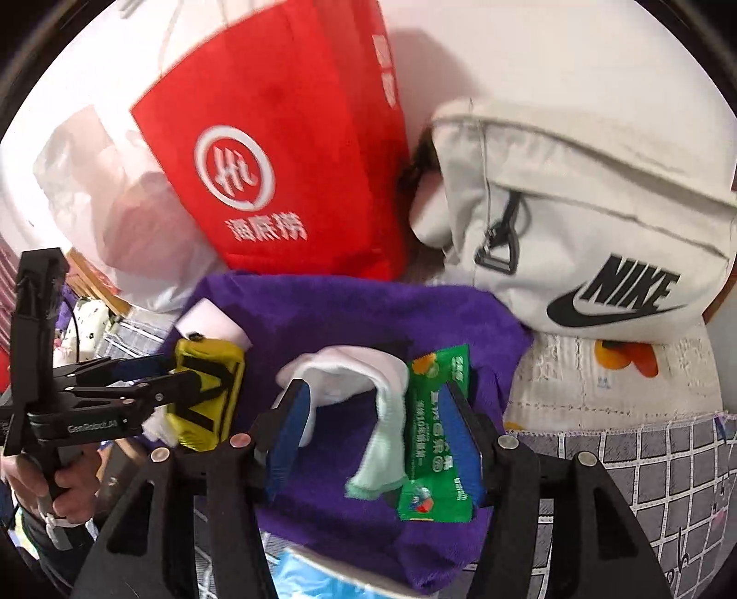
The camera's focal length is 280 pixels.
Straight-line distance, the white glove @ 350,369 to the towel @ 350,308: 0.125 m.
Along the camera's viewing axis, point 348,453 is 0.194 m out.
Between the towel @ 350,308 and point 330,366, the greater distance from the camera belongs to the towel @ 350,308.
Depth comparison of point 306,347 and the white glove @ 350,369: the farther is point 306,347.
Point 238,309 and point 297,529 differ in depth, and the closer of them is point 297,529.
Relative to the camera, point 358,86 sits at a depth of 0.145 m.
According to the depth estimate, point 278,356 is 0.257 m from the camera.
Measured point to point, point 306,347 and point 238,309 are 0.107 m apart.
